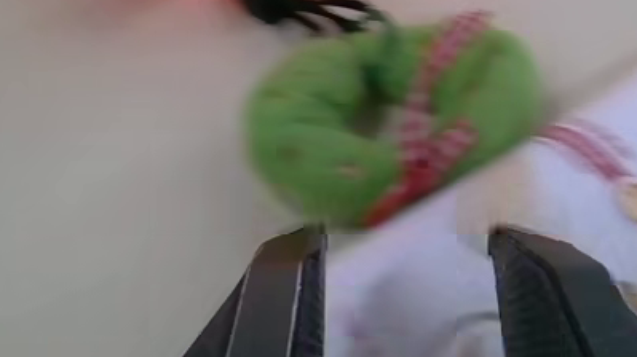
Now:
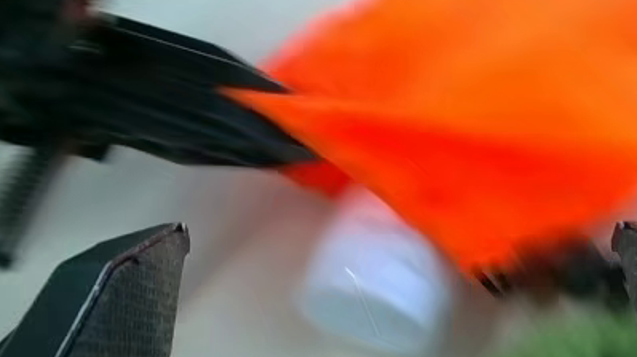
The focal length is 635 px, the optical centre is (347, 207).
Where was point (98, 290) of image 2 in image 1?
on the gripper
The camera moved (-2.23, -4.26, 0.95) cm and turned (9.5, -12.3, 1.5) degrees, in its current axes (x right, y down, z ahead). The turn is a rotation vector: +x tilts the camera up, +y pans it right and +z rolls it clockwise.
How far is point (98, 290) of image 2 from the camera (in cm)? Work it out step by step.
Same point in image 1: it moves with the camera, so can't triangulate
Depth ≈ 7.0 cm
